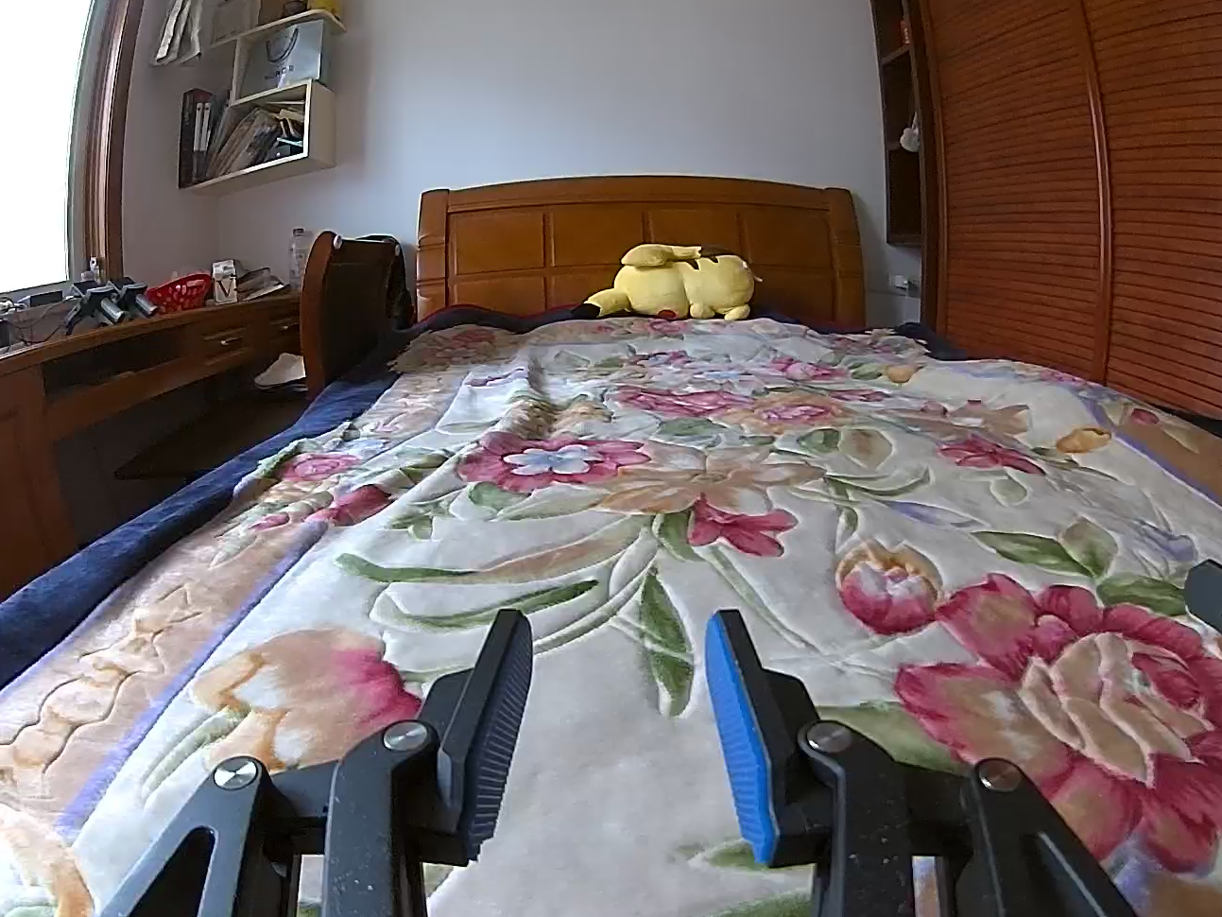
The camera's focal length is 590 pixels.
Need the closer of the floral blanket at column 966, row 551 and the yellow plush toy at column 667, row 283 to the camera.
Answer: Of the two, the floral blanket at column 966, row 551 and the yellow plush toy at column 667, row 283, the one nearest the camera is the floral blanket.
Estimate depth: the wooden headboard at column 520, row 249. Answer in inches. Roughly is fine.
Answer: From where the picture was taken, the wooden headboard at column 520, row 249 is about 66 inches away.
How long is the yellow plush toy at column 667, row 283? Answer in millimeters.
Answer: Tip to tip, the yellow plush toy at column 667, row 283 measures about 384 millimeters.
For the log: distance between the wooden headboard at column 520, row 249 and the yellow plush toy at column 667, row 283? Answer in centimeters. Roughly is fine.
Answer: distance from the wooden headboard at column 520, row 249 to the yellow plush toy at column 667, row 283 is roughly 49 centimeters
